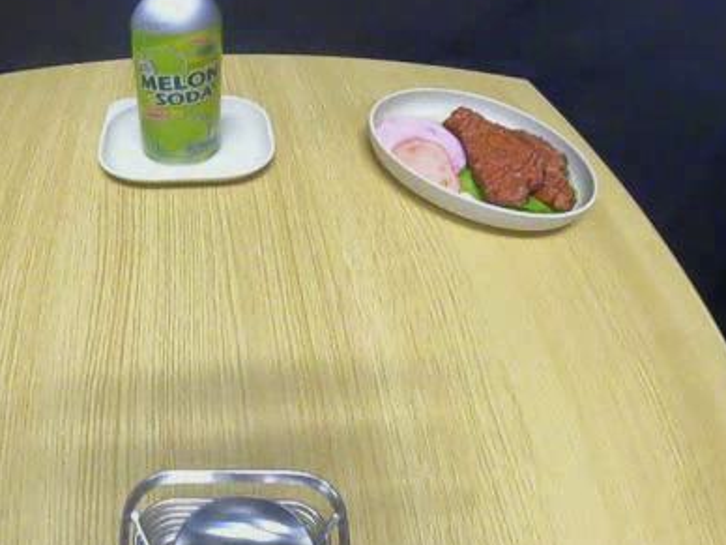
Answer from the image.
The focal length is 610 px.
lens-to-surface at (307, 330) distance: 14.4in
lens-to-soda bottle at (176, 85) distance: 16.0in
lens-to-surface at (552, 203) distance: 19.3in
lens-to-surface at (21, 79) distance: 23.0in
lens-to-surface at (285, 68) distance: 25.0in
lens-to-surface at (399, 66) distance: 26.9in
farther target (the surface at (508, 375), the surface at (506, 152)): the surface at (506, 152)
